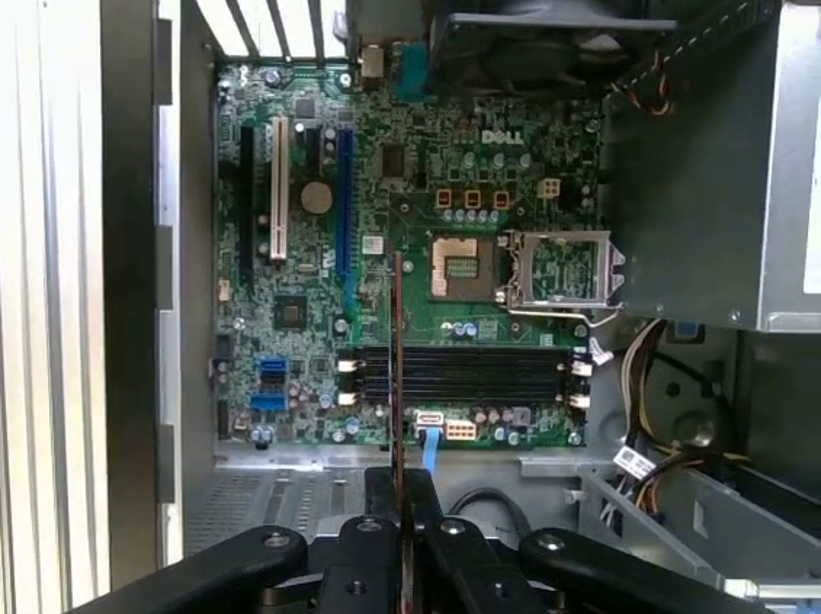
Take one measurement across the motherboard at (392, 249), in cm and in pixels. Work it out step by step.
Actual size ~ 24.5 cm
Opposite edges: (218, 247), (611, 252)
Size in the image = sqrt((611 - 218)**2 + (252 - 247)**2) = 393 px
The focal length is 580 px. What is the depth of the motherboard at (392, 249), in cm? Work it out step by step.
Depth = focal length * actual size / size in the image = 580 * 24.5 / 393 = 36.2 cm
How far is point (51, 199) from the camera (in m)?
0.377
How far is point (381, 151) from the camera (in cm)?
36.5
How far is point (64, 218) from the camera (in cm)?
37.8
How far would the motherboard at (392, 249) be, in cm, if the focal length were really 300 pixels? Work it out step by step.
Depth = focal length * actual size / size in the image = 300 * 24.5 / 393 = 18.7 cm
